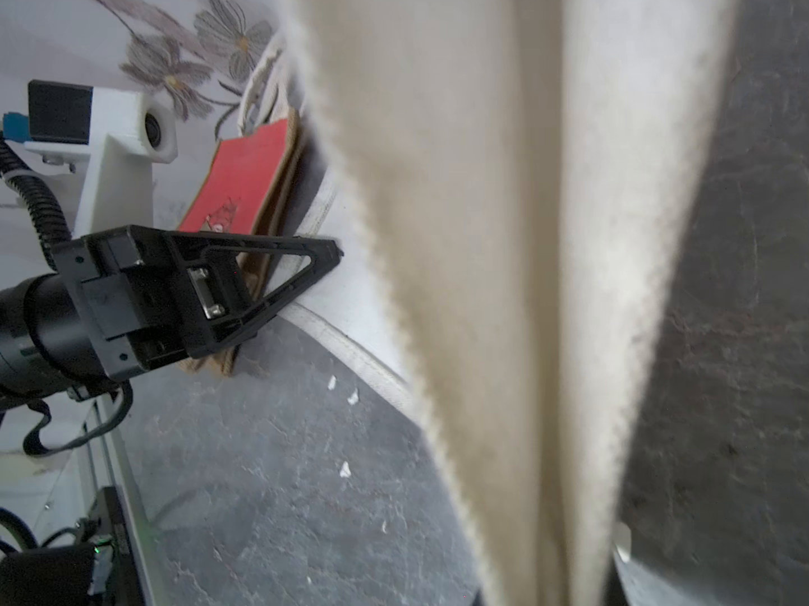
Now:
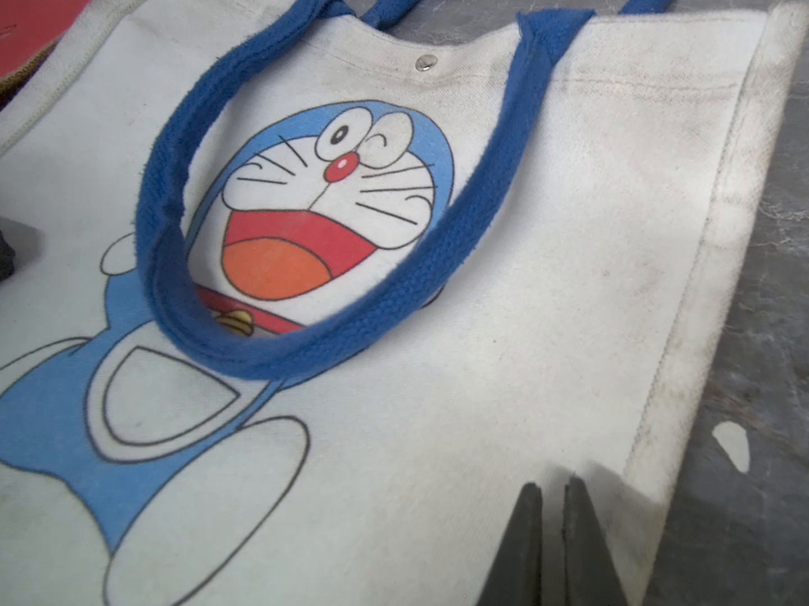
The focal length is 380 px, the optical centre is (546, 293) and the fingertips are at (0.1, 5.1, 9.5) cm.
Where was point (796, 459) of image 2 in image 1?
[662, 560]
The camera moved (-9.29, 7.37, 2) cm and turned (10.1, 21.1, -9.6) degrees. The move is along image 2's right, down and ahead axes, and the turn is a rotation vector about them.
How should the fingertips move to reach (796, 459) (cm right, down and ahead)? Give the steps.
Same point in image 1: (662, 560)
Lens distortion: small
With the camera's turn undone = (662, 560) rotated by (-10.1, -21.1, 9.6) degrees = (468, 673)
Parallax in x = 468 - 796 = -328 px
Pixels from centre = 468 - 546 = -78 px
Depth = (focal length * move right - pixels from centre * move ahead) / parallax = (380 * (-9.29) - (-78) * 2) / (-328) = (-3530.2 - (-156)) / (-328) = -3374.2 / (-328) = 10.3 cm
Right of the camera ~ 6.8 cm
Down from the camera ~ 4.2 cm
Offset = (right, down, depth) - fingertips = (6.8, 4.2, 10.3) - (0.1, 5.1, 9.5) = (6.7, -0.9, 0.8) cm
Between the fingers? no
